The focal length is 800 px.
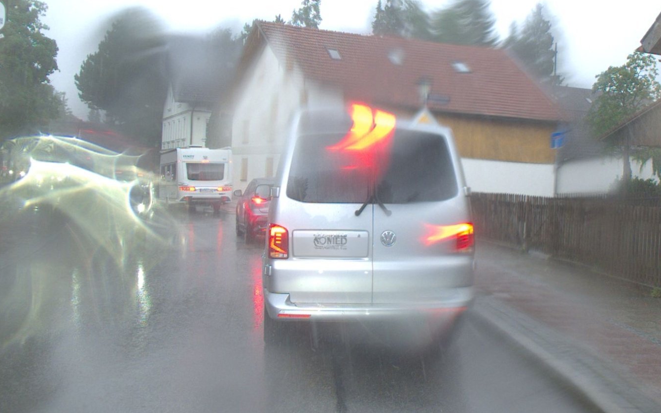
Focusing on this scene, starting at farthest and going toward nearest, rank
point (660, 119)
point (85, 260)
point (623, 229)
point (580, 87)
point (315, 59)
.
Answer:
point (315, 59) > point (580, 87) > point (660, 119) > point (85, 260) > point (623, 229)

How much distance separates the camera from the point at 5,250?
16.1 meters

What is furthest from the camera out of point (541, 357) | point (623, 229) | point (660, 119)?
point (660, 119)

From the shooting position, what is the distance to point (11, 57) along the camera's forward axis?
33.9 m

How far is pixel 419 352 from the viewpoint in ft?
21.6

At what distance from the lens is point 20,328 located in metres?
8.26

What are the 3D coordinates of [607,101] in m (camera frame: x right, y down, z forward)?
(11.94, -4.30, 33.51)

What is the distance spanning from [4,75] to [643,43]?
27916 millimetres

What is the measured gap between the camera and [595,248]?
39.1 feet

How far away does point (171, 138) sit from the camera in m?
70.7

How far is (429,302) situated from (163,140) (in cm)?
6963

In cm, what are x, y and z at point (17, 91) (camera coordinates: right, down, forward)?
(-1322, -464, 3453)

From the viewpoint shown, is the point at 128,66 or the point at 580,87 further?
the point at 128,66

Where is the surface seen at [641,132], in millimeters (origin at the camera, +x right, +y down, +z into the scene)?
(11062, -2498, 27610)

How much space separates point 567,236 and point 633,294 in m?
2.79

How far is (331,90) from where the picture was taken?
3856 cm

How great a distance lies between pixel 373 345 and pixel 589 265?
6.67 m

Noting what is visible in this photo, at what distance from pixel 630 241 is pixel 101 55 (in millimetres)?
76576

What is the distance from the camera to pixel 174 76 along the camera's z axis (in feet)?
210

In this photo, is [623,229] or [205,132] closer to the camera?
[623,229]

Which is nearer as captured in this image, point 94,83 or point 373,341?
point 373,341

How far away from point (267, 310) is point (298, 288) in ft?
1.00

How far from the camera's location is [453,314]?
666 centimetres
